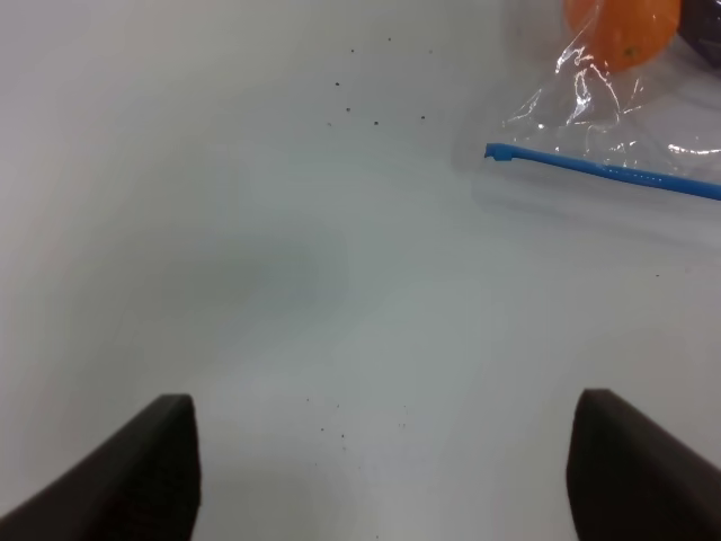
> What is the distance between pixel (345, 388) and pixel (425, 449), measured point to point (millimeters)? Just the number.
54
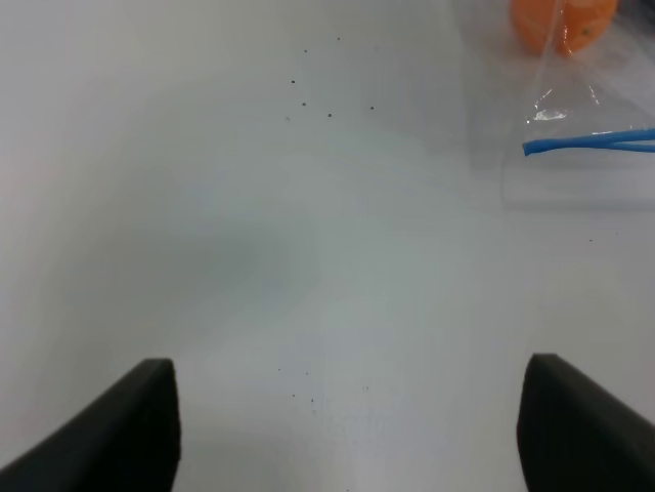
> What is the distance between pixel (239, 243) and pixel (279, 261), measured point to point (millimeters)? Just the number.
32
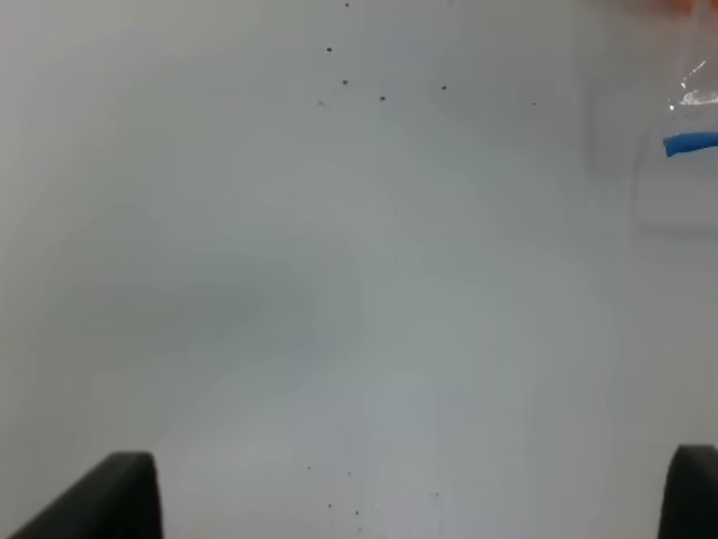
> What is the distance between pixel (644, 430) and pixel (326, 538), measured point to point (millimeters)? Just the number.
138
